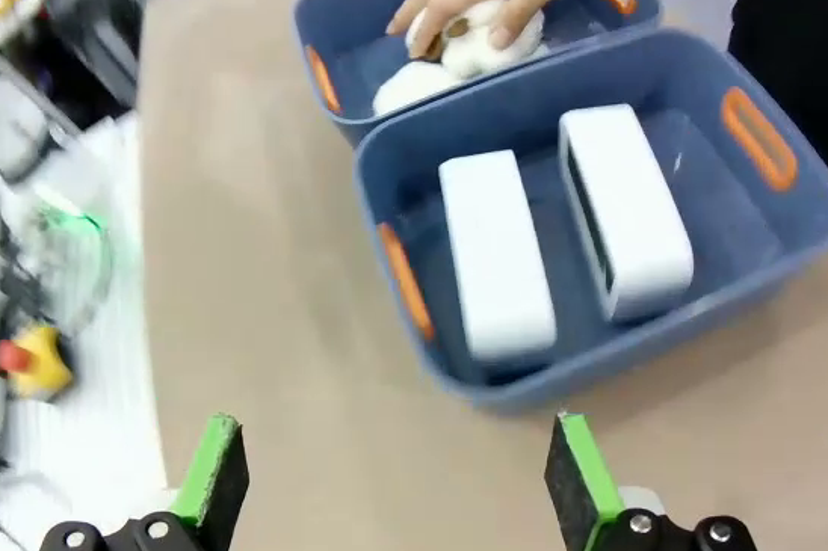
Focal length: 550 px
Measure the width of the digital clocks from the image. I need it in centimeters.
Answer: ~5.0 centimeters
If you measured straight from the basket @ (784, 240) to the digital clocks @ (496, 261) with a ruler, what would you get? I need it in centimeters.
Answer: ~22.5 centimeters
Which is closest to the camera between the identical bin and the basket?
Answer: the basket
